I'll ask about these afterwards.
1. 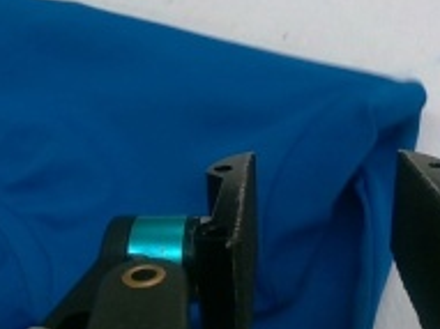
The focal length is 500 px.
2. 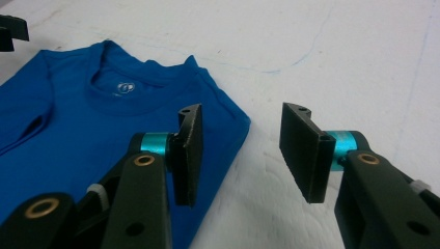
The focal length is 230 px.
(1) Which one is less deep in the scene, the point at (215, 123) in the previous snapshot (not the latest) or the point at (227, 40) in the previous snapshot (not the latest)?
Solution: The nearer one is the point at (215, 123) in the previous snapshot (not the latest).
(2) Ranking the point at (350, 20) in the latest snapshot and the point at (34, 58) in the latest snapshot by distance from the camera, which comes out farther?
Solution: The more distant is the point at (34, 58) in the latest snapshot.
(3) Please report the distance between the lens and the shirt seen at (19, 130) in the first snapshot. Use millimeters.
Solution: Approximately 220 mm.
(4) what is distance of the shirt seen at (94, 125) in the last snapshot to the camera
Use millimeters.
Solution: About 188 mm from the camera.
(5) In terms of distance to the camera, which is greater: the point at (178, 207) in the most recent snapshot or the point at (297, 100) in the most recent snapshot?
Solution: The more distant is the point at (297, 100) in the most recent snapshot.
